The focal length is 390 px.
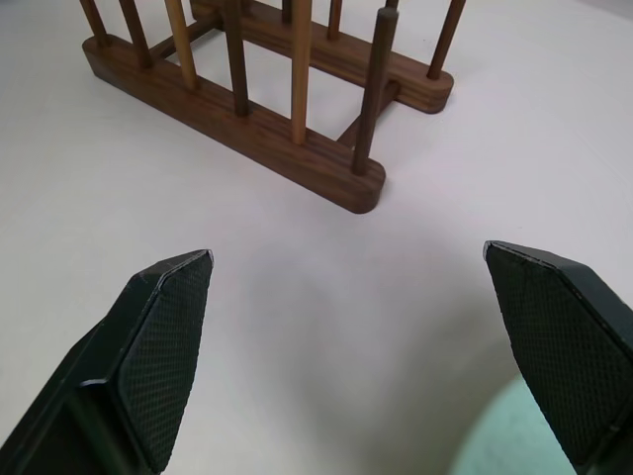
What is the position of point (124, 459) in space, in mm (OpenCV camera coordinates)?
(-30, 35, 61)

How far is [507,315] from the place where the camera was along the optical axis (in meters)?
0.09

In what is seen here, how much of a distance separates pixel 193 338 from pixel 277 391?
0.07 metres

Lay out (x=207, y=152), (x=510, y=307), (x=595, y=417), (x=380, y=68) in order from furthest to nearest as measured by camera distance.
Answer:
1. (x=207, y=152)
2. (x=380, y=68)
3. (x=510, y=307)
4. (x=595, y=417)

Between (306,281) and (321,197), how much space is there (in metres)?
0.05

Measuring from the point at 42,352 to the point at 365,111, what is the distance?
16.6 centimetres

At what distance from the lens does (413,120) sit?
0.793ft

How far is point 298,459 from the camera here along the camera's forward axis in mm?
136

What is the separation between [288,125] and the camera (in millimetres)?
212

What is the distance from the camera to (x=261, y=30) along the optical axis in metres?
0.28

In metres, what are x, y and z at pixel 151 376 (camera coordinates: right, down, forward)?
(-0.027, 0.024, 0.066)

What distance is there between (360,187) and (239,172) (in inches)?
2.64

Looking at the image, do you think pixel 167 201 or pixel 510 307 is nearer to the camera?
pixel 510 307

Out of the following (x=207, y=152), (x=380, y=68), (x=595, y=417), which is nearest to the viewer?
(x=595, y=417)

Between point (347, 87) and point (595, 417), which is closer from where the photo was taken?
point (595, 417)

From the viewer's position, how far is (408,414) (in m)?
0.14

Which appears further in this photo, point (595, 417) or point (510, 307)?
point (510, 307)

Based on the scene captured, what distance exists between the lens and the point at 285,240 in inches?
7.37

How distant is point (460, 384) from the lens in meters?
0.15

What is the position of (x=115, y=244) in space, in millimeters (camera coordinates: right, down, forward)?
(-93, 4, 184)

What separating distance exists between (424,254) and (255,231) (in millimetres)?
82

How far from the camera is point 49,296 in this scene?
16.9 centimetres
